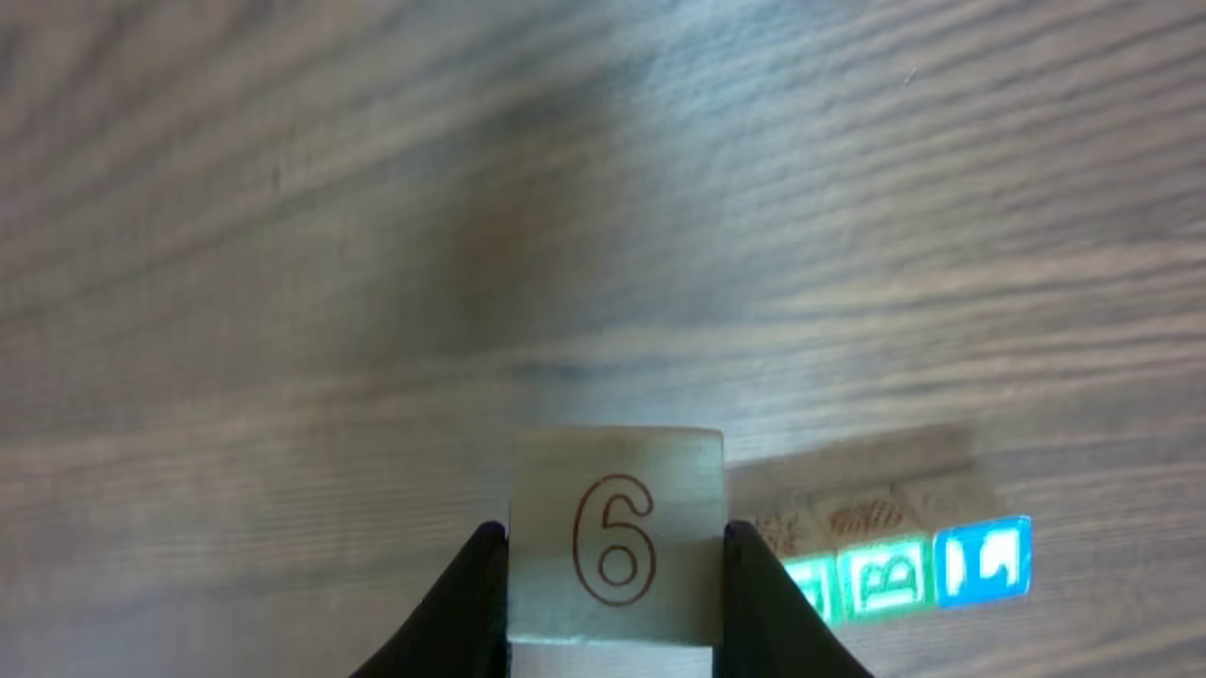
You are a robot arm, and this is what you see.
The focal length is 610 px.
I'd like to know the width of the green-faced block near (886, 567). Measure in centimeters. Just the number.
2.9

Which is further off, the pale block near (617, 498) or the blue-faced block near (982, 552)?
blue-faced block

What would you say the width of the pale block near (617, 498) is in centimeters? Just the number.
2.9

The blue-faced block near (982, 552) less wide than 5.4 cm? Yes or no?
yes

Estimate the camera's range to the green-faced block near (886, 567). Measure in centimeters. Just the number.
19.6

